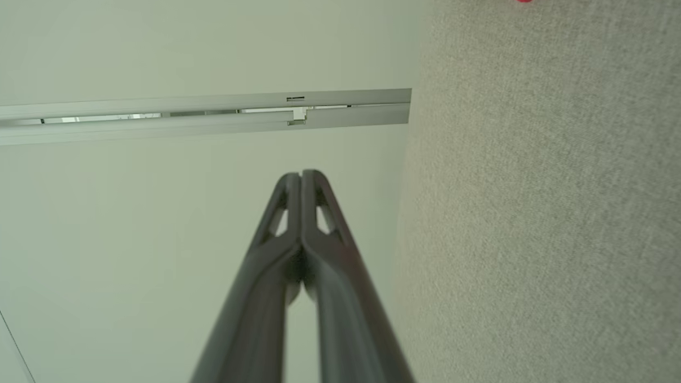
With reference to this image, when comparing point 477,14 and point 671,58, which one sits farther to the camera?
point 477,14

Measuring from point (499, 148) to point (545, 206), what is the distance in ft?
0.126

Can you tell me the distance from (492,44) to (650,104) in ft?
0.289

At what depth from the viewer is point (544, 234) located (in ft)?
0.632

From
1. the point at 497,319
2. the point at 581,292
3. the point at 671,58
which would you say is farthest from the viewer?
the point at 497,319

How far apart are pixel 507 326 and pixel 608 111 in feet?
0.418

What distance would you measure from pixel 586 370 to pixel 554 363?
0.020m

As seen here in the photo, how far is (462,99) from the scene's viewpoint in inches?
9.53

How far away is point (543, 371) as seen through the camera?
0.207m

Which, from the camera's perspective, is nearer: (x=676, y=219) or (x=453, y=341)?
(x=676, y=219)

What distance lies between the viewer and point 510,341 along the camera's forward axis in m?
0.232

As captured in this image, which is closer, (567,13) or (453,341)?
(567,13)

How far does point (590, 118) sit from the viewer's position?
0.516 ft

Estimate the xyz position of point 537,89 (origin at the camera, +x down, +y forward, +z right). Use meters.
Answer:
(-0.044, 0.181, 0.084)

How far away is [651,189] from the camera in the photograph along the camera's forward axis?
0.141 metres

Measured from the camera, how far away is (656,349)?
0.149 meters

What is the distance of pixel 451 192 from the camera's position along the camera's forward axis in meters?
0.274

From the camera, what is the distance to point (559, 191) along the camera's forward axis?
7.07 inches

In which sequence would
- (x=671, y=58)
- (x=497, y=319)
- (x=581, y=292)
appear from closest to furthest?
1. (x=671, y=58)
2. (x=581, y=292)
3. (x=497, y=319)

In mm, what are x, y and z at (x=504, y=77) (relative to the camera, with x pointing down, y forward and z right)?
(-55, 201, 79)

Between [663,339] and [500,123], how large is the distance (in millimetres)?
107

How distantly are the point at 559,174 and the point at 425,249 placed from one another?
16.8cm

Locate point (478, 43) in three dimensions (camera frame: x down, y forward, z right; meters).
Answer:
(-0.079, 0.218, 0.073)
